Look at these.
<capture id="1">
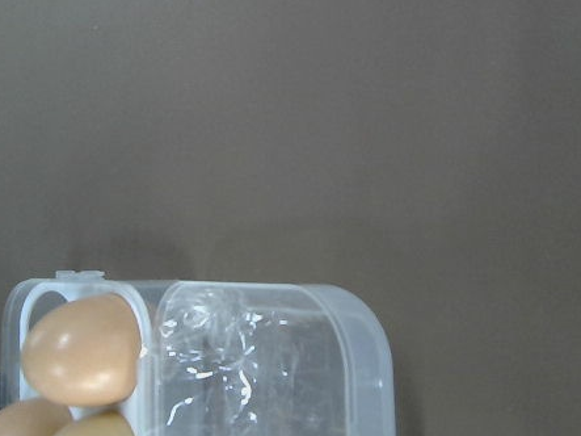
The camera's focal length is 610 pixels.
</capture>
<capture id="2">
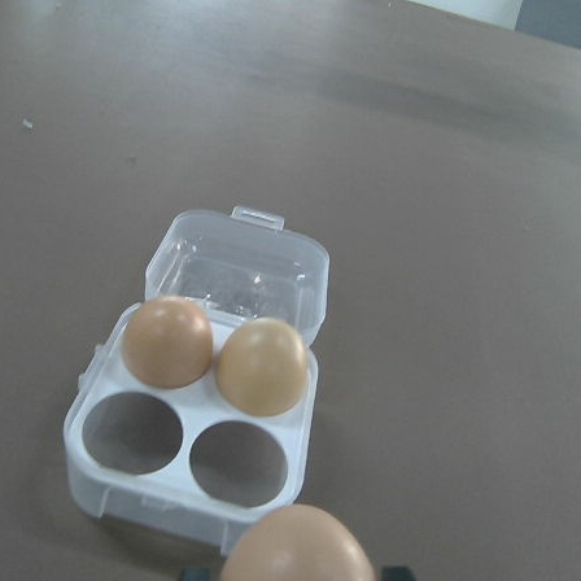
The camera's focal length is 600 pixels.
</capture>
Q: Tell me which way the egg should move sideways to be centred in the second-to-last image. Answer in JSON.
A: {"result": "right"}
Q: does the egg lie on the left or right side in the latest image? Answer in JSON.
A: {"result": "left"}
